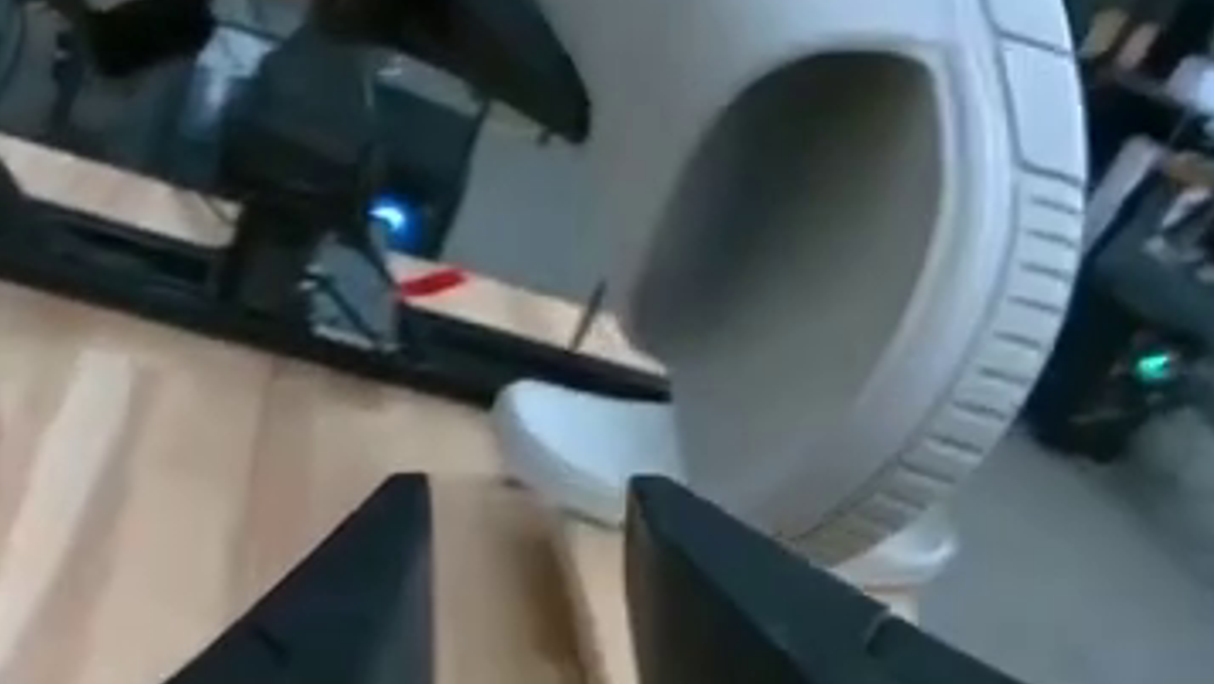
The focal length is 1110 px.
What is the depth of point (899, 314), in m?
0.181
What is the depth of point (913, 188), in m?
0.181
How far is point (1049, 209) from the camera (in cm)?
17.8
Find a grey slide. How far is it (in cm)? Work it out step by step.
Pixel: (865, 171)
Edge pixels: (598, 210), (1077, 80)
Size in pixels = √((1077 - 598)² + (210 - 80)²) = 496 px
Actual size ≈ 8.4 cm
Depth = focal length × actual size / size in pixels = 1110 × 8.4 / 496 = 18.8 cm
